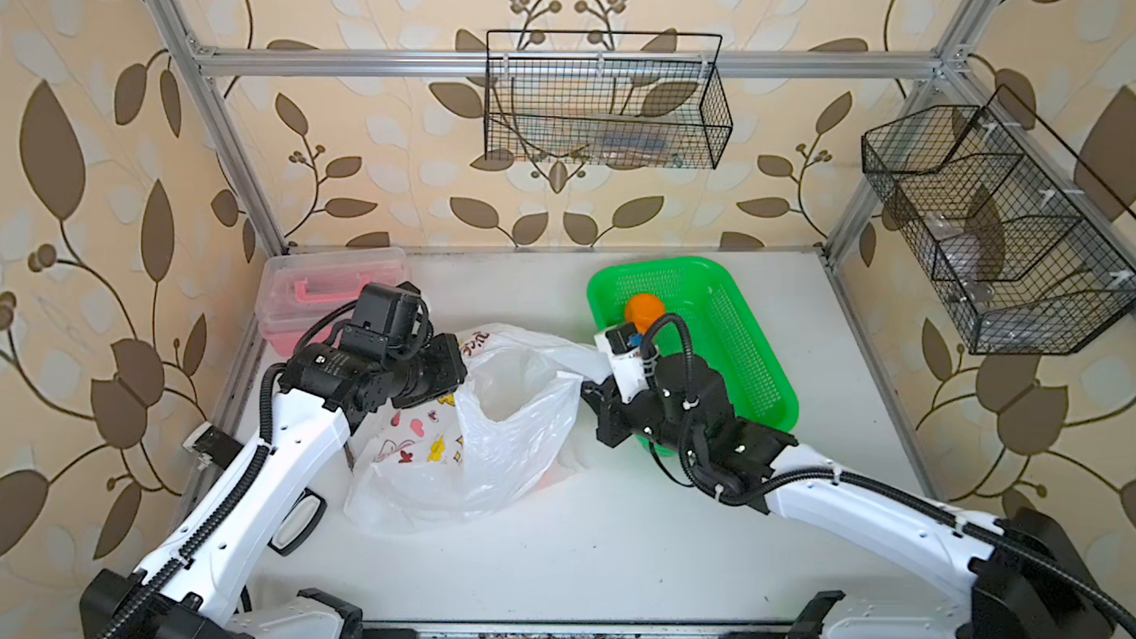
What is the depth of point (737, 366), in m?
1.013
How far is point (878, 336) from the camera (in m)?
1.141
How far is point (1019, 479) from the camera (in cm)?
80.9
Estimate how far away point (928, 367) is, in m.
0.994
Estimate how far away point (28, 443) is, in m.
0.650
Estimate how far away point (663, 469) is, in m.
0.712
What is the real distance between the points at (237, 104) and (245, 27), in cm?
14.5
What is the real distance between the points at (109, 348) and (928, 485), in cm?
125.1
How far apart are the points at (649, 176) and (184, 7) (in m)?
0.830
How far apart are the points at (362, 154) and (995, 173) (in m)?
1.004
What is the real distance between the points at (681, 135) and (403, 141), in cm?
49.1
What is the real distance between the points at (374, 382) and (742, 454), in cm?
37.7
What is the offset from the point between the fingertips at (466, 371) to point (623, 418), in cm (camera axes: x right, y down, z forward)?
19.6, 4.8, -7.8
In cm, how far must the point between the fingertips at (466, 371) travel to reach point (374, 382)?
25.0
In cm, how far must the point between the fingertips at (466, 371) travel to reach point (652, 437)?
25.8
